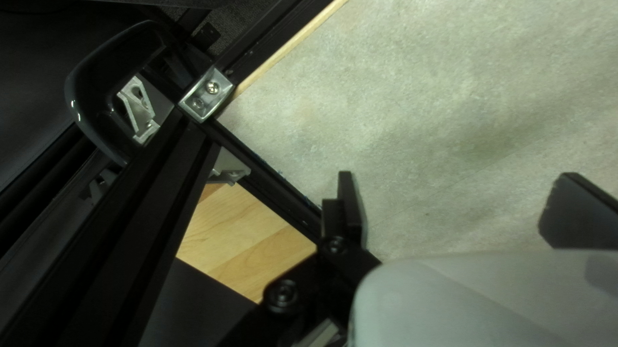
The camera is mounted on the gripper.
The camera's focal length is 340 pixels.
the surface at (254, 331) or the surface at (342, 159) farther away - the surface at (342, 159)
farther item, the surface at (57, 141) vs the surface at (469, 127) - the surface at (57, 141)
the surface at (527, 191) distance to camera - 11 inches
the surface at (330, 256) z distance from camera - 4 inches
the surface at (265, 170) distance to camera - 10 inches
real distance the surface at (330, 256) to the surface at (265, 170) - 7 inches
